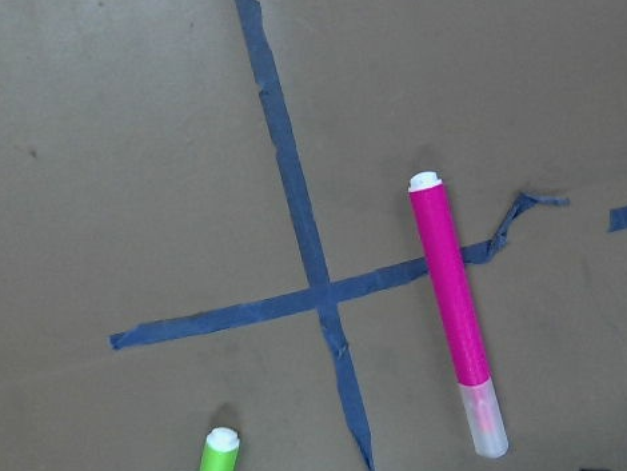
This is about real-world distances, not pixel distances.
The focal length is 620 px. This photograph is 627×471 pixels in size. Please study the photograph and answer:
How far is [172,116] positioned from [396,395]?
0.17m

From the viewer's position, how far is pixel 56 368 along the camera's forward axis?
29.4 cm

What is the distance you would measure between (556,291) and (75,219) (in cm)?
22.4

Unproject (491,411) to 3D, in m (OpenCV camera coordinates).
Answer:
(0.082, 0.082, 0.279)

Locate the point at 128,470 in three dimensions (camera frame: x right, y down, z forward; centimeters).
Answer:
(-8.9, 11.4, 29.9)

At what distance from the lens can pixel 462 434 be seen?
0.29 m

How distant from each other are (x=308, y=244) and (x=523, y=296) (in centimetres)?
10.3

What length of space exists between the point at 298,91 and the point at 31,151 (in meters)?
0.12

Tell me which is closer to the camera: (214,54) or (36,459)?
(214,54)

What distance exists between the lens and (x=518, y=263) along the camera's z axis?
11.04 inches

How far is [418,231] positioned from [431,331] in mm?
48

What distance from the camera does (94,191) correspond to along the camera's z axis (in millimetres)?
284

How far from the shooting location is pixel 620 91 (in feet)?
0.89

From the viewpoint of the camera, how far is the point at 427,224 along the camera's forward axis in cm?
27.1

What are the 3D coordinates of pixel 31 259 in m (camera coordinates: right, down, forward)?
(-0.129, 0.011, 0.289)

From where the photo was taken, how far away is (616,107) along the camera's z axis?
271 millimetres

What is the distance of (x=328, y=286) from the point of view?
285 millimetres

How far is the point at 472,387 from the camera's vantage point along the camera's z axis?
0.910ft

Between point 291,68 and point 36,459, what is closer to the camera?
point 291,68

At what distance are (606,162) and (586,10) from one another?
0.219ft
